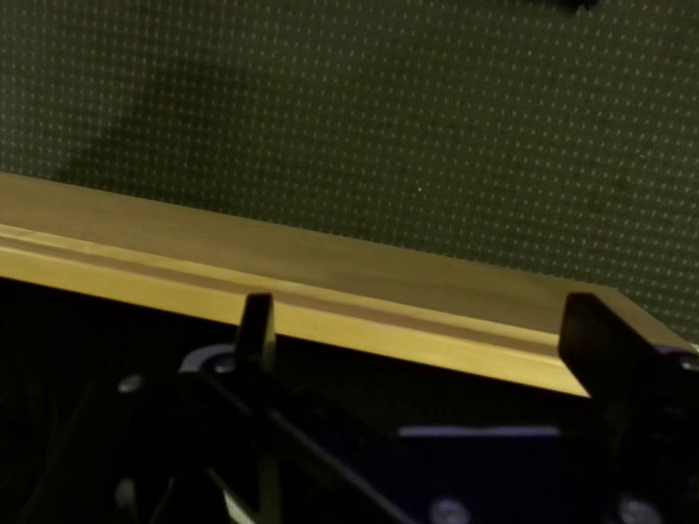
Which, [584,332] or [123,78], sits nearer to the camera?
[584,332]

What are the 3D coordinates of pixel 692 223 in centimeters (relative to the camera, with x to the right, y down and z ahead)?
(60.9, -6.9, 99.2)

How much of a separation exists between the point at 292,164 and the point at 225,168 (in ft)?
0.438

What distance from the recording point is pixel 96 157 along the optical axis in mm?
1047

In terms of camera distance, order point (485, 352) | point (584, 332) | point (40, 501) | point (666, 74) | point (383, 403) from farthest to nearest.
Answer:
1. point (666, 74)
2. point (383, 403)
3. point (485, 352)
4. point (584, 332)
5. point (40, 501)

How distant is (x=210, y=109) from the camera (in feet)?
3.307

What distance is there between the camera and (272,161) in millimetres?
1022

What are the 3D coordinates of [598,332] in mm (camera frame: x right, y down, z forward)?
(65, 19, 144)

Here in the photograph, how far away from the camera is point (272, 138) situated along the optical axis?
101.1 cm

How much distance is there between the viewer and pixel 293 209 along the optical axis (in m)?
1.042

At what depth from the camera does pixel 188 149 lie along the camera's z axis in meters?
1.030

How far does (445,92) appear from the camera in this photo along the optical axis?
0.968m

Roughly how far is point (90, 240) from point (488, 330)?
9.16 inches

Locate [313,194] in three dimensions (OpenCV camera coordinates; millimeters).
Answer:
(-71, -130, 1032)

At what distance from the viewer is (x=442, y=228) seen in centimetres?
103.1

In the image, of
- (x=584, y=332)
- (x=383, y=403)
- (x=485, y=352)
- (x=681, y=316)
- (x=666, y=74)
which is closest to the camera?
(x=584, y=332)

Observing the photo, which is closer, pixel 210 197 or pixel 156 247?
pixel 156 247

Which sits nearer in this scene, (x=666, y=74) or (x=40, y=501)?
(x=40, y=501)

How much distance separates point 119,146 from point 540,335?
96.4 centimetres

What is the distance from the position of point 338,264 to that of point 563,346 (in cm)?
21.2

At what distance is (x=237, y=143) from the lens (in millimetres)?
1019

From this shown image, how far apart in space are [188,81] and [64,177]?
332 millimetres

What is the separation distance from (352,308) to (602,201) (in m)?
0.844
